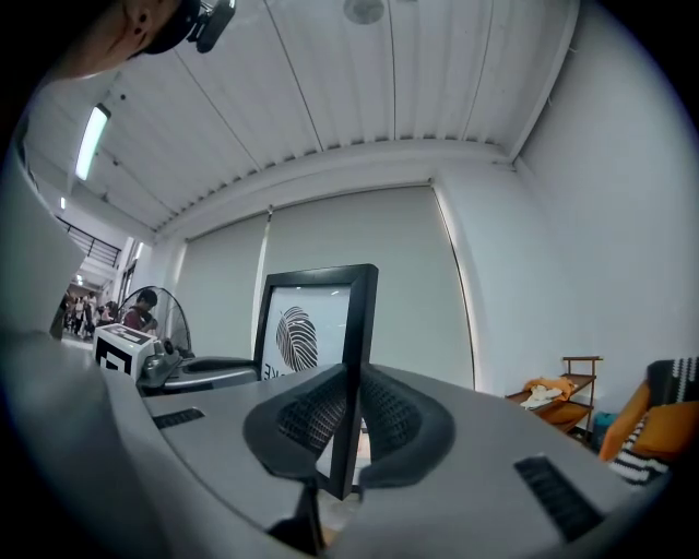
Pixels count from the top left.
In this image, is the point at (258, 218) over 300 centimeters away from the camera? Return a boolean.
False
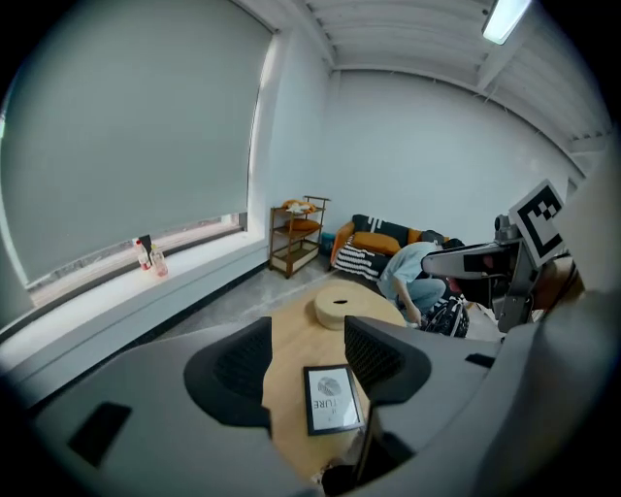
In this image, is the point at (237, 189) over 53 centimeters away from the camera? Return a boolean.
True
